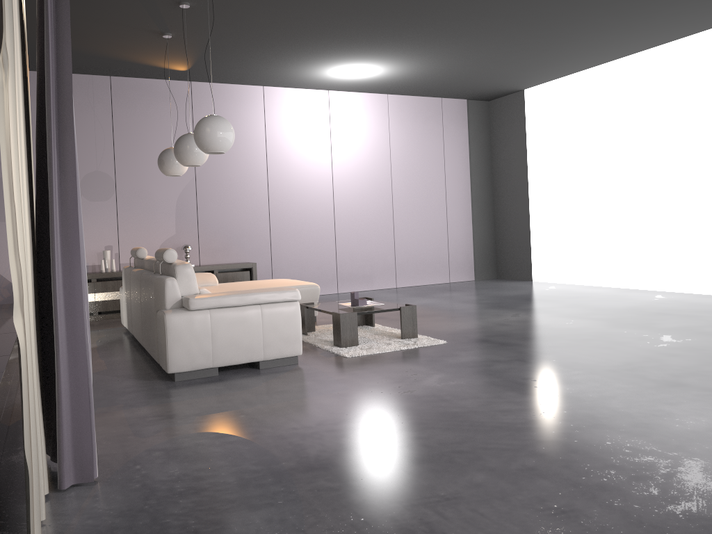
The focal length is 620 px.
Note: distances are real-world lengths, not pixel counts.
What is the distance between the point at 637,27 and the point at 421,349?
457cm

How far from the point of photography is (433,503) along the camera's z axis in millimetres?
2058

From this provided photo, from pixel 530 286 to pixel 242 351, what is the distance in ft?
19.1

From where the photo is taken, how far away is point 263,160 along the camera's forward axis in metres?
8.61

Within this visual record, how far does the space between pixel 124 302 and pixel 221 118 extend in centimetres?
240

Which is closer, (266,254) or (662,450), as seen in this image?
(662,450)

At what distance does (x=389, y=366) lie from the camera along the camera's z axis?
4.15 m

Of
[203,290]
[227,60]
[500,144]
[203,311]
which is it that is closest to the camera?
[203,311]

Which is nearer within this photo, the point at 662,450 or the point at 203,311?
the point at 662,450

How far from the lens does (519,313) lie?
626cm

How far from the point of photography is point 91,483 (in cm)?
236

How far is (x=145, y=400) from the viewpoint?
3541 mm

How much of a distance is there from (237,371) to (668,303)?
4.73 metres

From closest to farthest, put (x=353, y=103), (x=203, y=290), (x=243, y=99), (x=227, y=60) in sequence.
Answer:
(x=203, y=290) < (x=227, y=60) < (x=243, y=99) < (x=353, y=103)

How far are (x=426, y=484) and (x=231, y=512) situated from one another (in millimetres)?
686

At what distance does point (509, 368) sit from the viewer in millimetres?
3915

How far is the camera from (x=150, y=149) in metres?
7.95

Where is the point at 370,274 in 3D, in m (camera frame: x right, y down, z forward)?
(0.22, 0.58, 9.35)

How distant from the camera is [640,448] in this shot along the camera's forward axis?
246 centimetres

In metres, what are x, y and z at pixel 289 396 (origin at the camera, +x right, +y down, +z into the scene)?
(-0.38, 0.91, 3.49)

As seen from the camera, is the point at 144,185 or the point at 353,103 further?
the point at 353,103

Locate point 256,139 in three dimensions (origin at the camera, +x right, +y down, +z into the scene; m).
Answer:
(-1.38, -1.35, 8.58)

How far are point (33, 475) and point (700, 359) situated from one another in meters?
3.78
